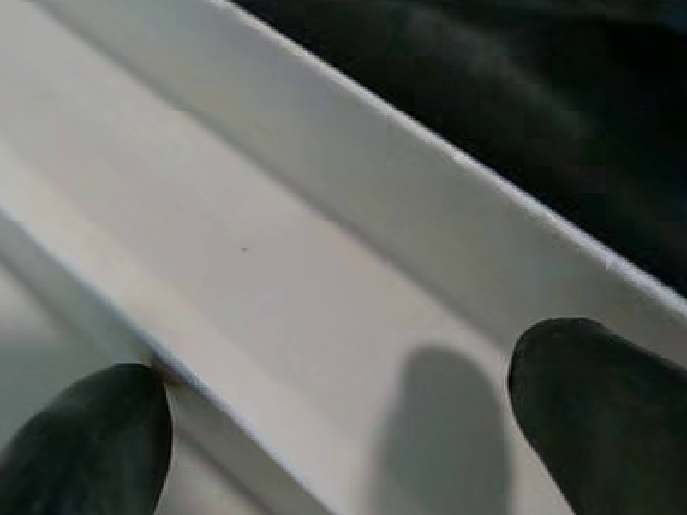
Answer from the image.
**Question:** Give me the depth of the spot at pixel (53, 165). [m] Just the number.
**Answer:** 0.152

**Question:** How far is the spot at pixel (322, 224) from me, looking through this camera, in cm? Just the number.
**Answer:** 13.7

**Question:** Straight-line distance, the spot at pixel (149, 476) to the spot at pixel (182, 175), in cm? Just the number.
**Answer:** 7.7

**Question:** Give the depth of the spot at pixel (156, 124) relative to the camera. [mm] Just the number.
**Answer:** 153

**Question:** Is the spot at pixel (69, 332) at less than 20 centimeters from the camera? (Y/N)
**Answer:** Y

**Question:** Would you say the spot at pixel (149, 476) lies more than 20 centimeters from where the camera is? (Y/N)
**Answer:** N

